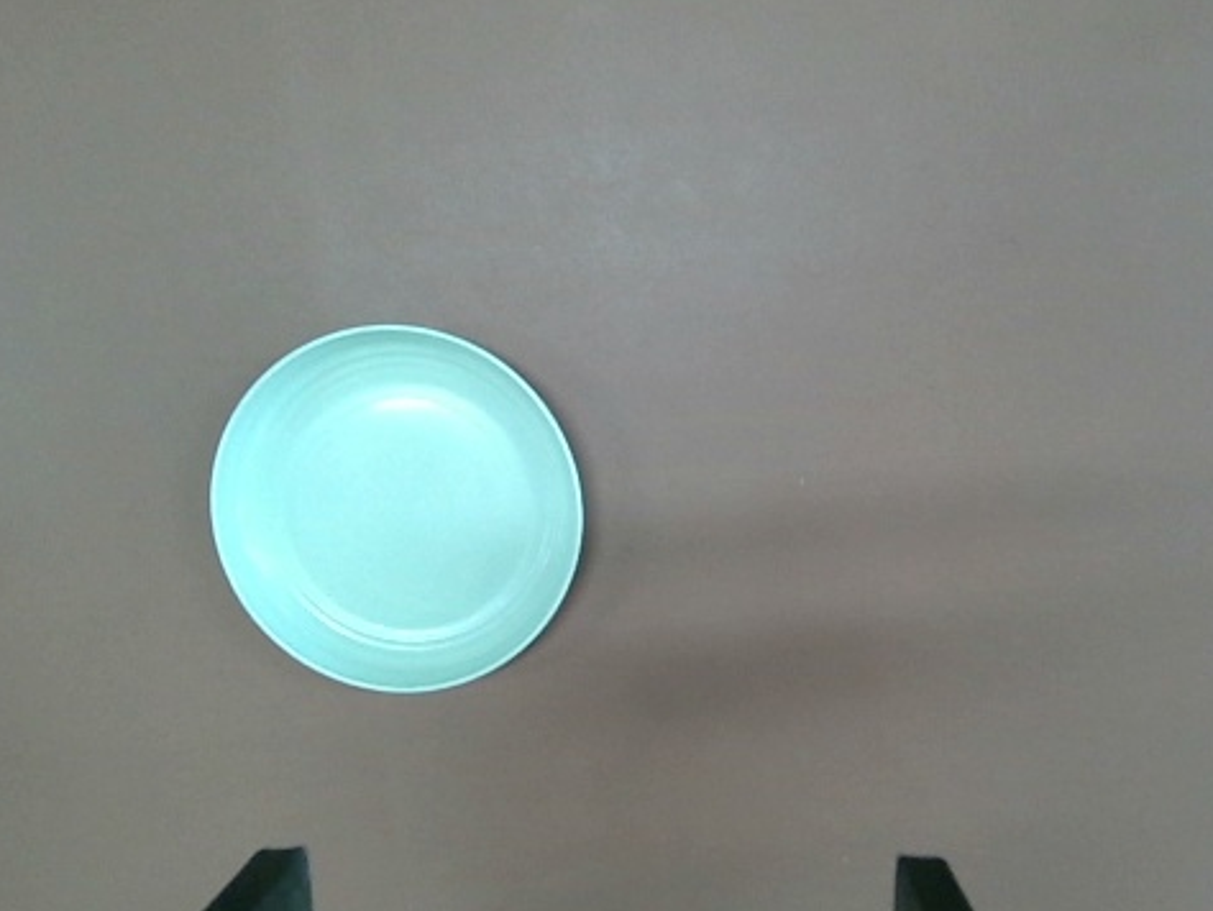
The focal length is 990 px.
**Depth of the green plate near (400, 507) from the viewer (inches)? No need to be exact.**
Depth: 22 inches.

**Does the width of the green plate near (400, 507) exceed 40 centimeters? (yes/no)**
no

